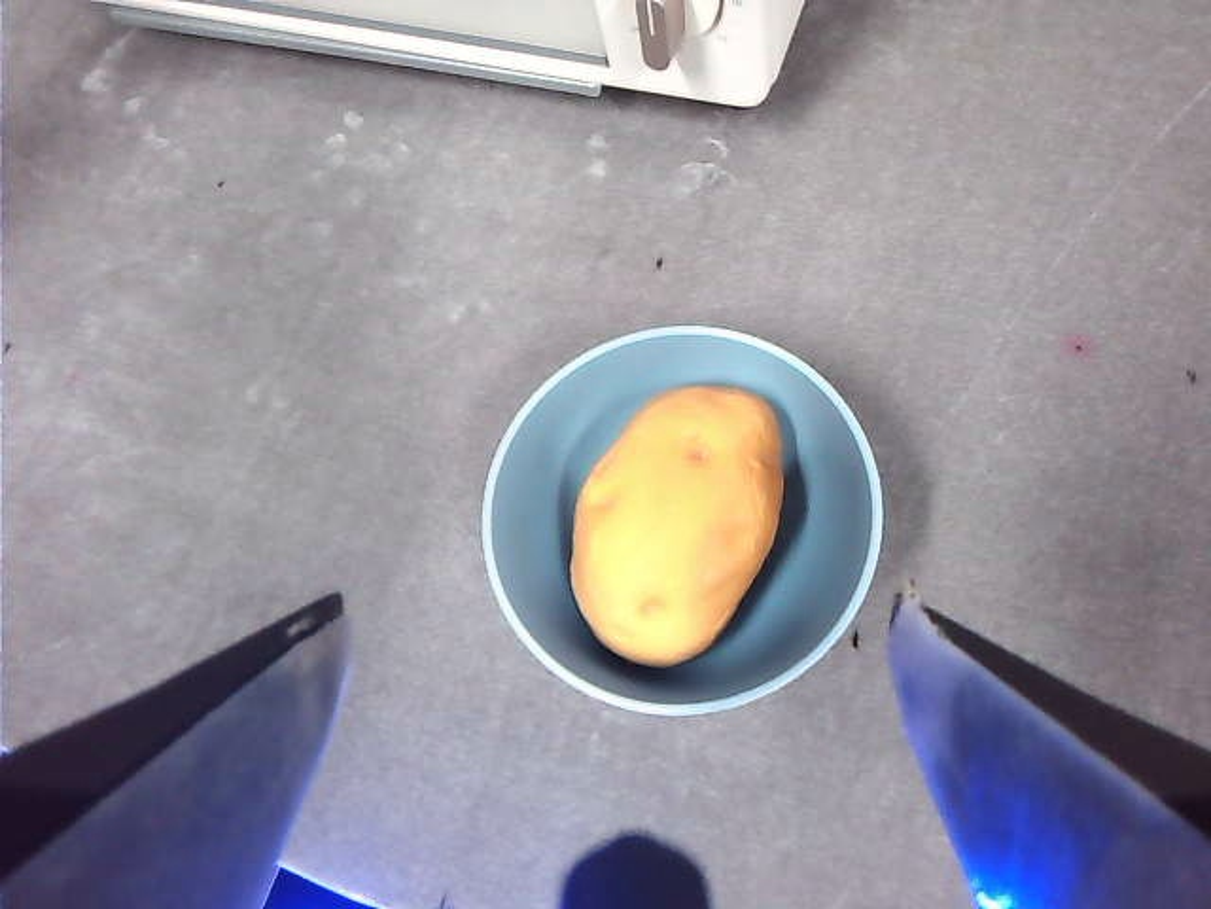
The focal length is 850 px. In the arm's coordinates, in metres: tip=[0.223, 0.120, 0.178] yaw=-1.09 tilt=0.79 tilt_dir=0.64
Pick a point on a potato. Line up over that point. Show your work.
Potato: at (678, 506)
Spot straight below the gripper: (680, 710)
Offset right in the image ~ 0.001 m
Offset up in the image ~ 0.058 m
Image right, in the arm's axes = (cos(yaw), sin(yaw)) = (cos(-1.09), sin(-1.09)) = (0.462, -0.887)
Image up, in the arm's axes = (-sin(yaw), cos(yaw)) = (0.887, 0.462)
Move = offset right * image right + offset up * image up = 0.001 * (0.462, -0.887) + 0.058 * (0.887, 0.462) = (0.052, 0.026) m
New position = tip + move = (0.223, 0.120) + (0.052, 0.026) = (0.275, 0.146) m
Length of the move = sqrt(0.052**2 + 0.026**2) = 0.058 m
Lined up before moving (within 0.02 m)? 0.058 >= 0.02, so no
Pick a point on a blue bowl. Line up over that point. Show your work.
Blue bowl: at (801, 605)
Spot straight below the gripper: (680, 710)
Offset right in the image ~ 0.038 m
Offset up in the image ~ 0.038 m
Image right, in the arm's axes = (cos(yaw), sin(yaw)) = (cos(-1.09), sin(-1.09)) = (0.462, -0.887)
Image up, in the arm's axes = (-sin(yaw), cos(yaw)) = (0.887, 0.462)
Move = offset right * image right + offset up * image up = 0.038 * (0.462, -0.887) + 0.038 * (0.887, 0.462) = (0.051, -0.016) m
New position = tip + move = (0.223, 0.120) + (0.051, -0.016) = (0.274, 0.104) m
Length of the move = sqrt(0.051**2 + (-0.016)**2) = 0.053 m
Lined up before moving (within 0.02 m)? 0.053 >= 0.02, so no
